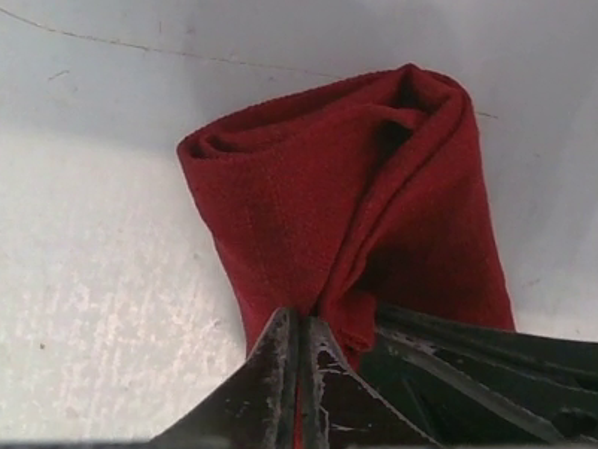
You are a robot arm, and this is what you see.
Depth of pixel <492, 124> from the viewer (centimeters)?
19.5 cm
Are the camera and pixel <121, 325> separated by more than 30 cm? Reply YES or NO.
NO
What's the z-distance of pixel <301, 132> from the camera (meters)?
0.153 m
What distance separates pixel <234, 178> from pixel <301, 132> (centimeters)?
2.0 cm
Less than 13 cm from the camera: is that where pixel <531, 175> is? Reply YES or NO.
NO
